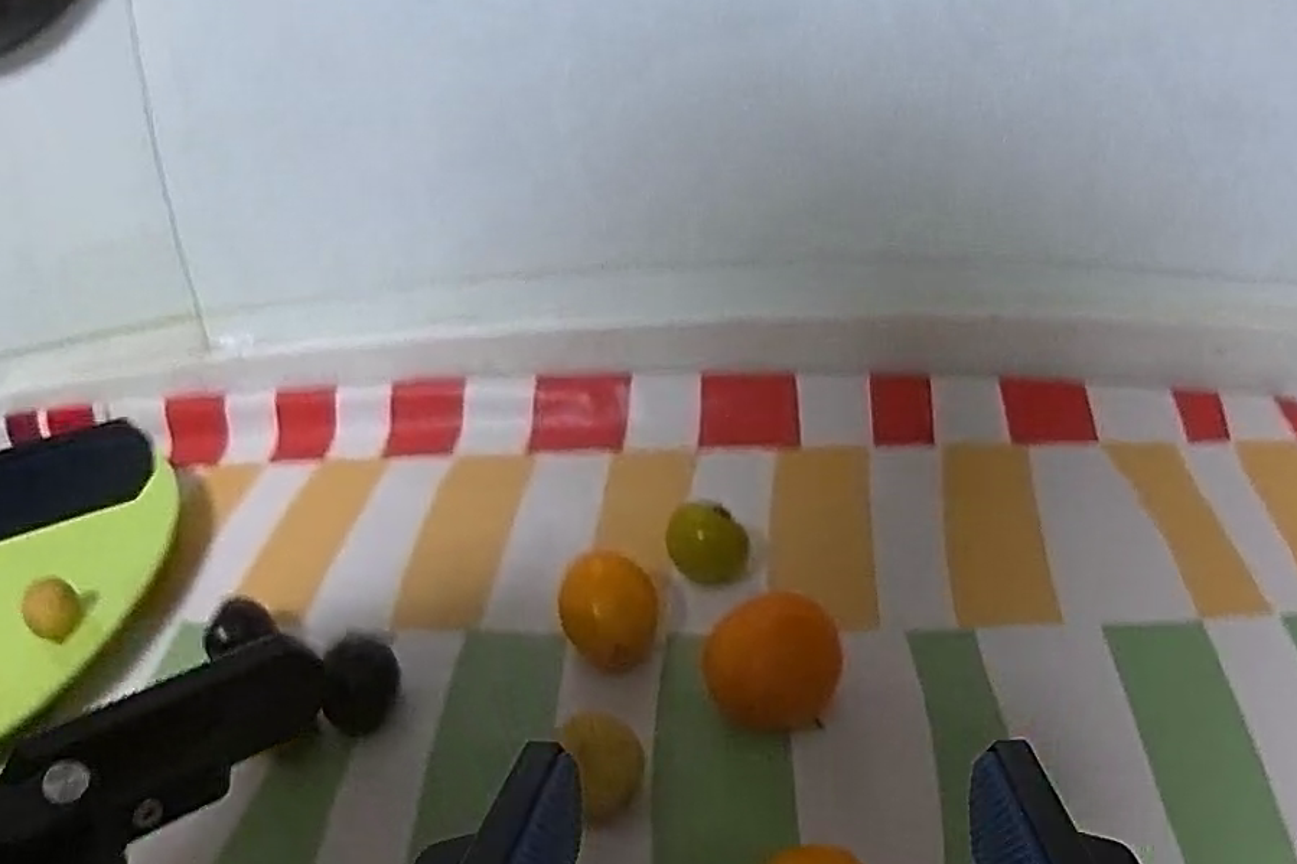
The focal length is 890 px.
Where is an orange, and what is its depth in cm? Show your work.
Position in the image: (774, 658)
Opposite edges: (701, 661), (841, 661)
Span in the image = 841 − 701 = 140 px
Physical span ≈ 3.9 cm
Depth = focal length × physical span ÷ span in the image = 890 × 3.9 ÷ 140 = 24.8 cm
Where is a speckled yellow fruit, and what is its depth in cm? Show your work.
Position in the image: (605, 749)
Opposite edges: (588, 711), (624, 810)
Span in the image = √((624 − 588)² + (810 − 711)²) = 105 px
Physical span ≈ 2.8 cm
Depth = focal length × physical span ÷ span in the image = 890 × 2.8 ÷ 105 = 23.7 cm
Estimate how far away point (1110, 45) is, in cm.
32.0
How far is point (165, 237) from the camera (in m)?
0.349
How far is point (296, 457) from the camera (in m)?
0.378
